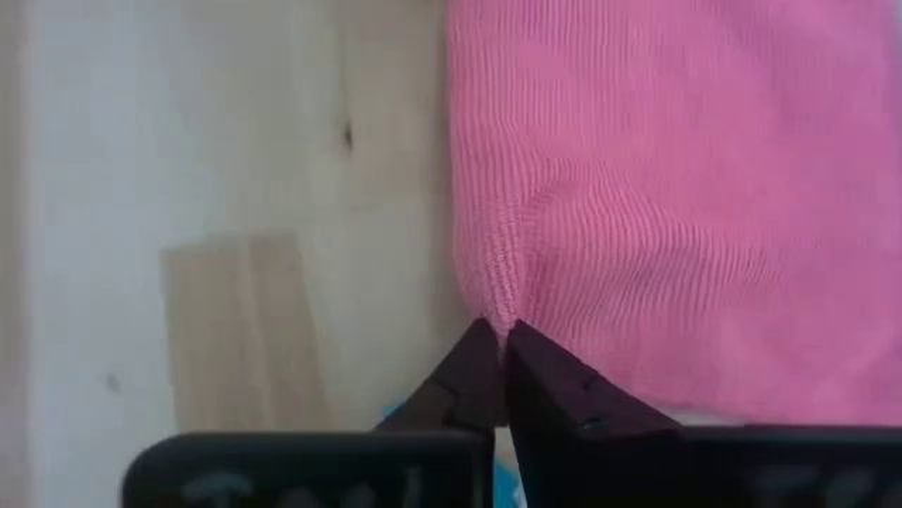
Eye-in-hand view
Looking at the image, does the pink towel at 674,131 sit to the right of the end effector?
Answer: Yep
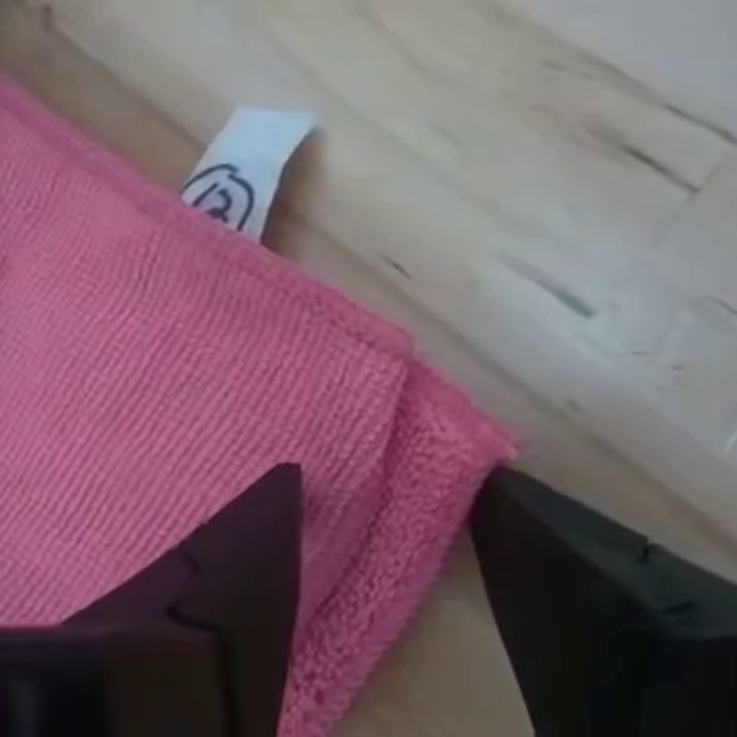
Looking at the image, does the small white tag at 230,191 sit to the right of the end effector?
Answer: Nope
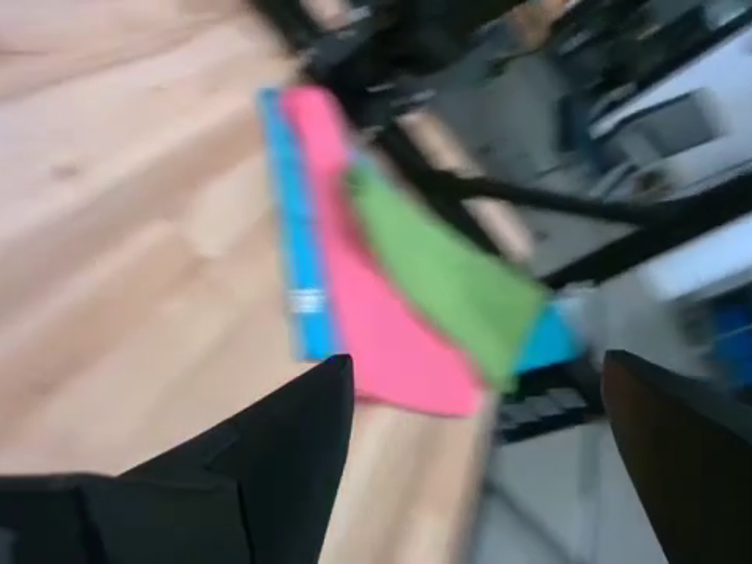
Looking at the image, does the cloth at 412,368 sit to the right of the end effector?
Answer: Nope
